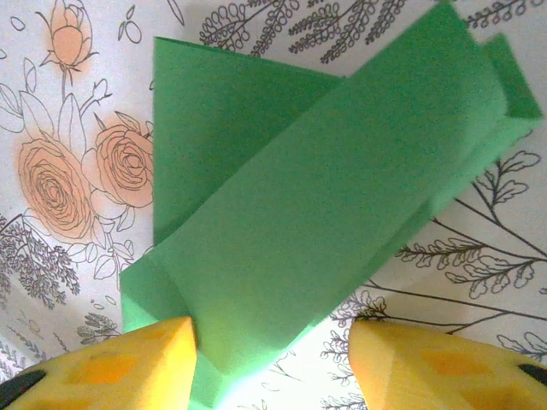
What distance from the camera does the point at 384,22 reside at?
0.062 meters

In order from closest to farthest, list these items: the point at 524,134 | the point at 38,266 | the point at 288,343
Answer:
the point at 524,134
the point at 288,343
the point at 38,266

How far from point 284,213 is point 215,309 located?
0.123 feet

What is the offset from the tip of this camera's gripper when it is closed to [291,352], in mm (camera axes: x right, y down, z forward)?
(3, 9, 8)

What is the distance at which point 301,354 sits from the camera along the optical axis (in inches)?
3.93

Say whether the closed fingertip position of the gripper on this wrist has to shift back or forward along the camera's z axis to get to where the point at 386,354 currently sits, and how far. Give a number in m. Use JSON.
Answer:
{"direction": "back", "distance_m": 0.019}

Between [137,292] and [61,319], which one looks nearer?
[137,292]

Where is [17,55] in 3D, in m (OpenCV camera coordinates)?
(-0.082, -0.048, 0.105)

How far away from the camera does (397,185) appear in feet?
0.213

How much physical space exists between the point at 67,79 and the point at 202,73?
2.03 inches

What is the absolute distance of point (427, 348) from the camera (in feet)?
0.229

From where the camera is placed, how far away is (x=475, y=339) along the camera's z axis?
0.076 meters

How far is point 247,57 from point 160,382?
0.234 feet

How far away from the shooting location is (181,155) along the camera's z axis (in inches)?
3.47

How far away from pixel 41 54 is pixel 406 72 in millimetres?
106

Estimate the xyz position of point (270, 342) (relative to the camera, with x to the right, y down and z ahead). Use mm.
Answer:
(-2, 38, 92)

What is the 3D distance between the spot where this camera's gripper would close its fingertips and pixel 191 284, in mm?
28

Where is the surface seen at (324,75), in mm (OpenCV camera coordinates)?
(10, -27, 69)

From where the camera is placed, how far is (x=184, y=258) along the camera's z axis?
0.094 meters

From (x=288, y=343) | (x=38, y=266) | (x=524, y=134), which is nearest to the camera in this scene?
(x=524, y=134)

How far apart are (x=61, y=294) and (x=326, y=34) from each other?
151mm

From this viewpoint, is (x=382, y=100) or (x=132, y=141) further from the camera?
(x=132, y=141)

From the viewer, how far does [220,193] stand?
83 millimetres

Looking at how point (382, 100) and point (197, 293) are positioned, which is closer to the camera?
point (382, 100)

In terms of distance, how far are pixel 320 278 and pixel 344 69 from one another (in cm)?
4.6

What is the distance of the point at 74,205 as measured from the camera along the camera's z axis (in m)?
0.119

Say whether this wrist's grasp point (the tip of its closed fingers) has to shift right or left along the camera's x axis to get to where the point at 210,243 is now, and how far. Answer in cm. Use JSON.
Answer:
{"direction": "left", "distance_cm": 1.8}
